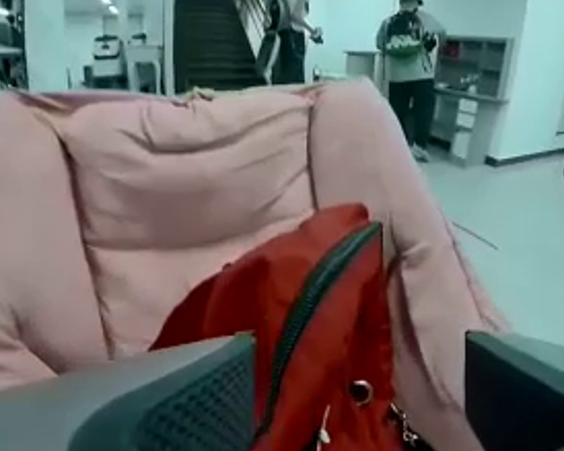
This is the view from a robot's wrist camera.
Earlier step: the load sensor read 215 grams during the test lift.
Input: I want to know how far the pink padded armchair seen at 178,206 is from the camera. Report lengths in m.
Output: 0.45 m from the camera.
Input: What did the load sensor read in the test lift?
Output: 215 grams
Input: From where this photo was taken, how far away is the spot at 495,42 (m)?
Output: 2.24 m, roughly.
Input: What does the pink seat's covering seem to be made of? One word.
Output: Fabric
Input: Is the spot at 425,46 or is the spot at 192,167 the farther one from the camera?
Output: The spot at 425,46 is more distant.
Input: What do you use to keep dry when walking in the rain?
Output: An umbrella or a raincoat
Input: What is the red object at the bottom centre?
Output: A red bag with a dark zipper
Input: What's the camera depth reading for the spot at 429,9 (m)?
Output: Roughly 2.83 m.
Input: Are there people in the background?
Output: Yes, people are standing in the background.
